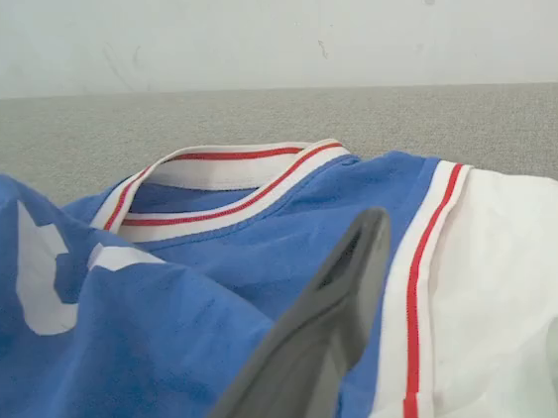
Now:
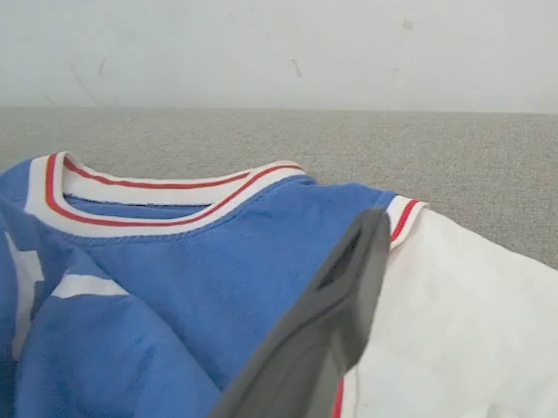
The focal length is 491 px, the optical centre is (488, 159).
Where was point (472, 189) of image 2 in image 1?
[501, 150]
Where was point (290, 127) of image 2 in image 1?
[320, 101]
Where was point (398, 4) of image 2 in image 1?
out of view
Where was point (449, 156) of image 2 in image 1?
[477, 121]
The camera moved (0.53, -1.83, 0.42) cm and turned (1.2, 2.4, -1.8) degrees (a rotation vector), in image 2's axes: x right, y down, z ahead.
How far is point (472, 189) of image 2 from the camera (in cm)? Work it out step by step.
In image 1: (501, 150)
Lens distortion: small
With the camera's turn undone = (501, 150) rotated by (-1.2, -2.4, 1.8) degrees = (481, 160)
Parallax in y = 160 - 189 = -29 px
Pixels from centre = 160 - 159 = 1 px
Depth = (focal length × move down - pixels from centre × move ahead) / parallax = (491 × (-1.83) - 1 × 0.42) / (-29) = (-898.53 - 0.42) / (-29) = -898.95 / (-29) = 31.0 cm
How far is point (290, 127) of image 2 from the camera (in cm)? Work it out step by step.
In image 1: (320, 101)
Lens distortion: small
With the camera's turn undone = (320, 101) rotated by (-1.2, -2.4, 1.8) degrees = (299, 105)
Parallax in y = 105 - 127 = -22 px
Pixels from centre = 105 - 159 = -54 px
Depth = (focal length × move down - pixels from centre × move ahead) / parallax = (491 × (-1.83) - (-54) × 0.42) / (-22) = (-898.53 - (-22.68)) / (-22) = -875.85 / (-22) = 39.8 cm
